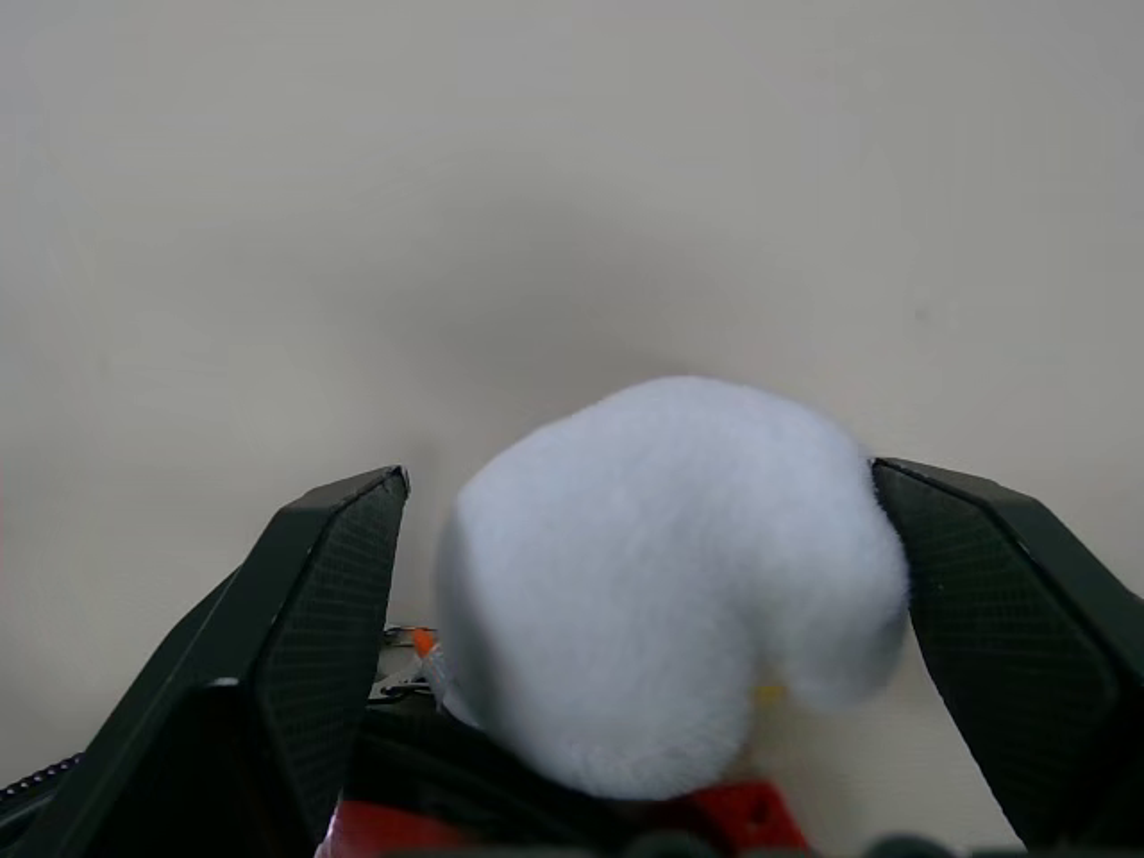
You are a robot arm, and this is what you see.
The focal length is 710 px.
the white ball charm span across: 0.064 m
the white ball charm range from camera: 0.087 m
